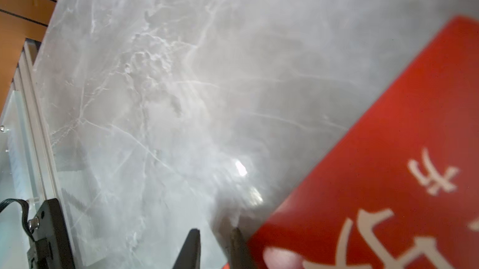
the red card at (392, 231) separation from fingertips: 7 centimetres
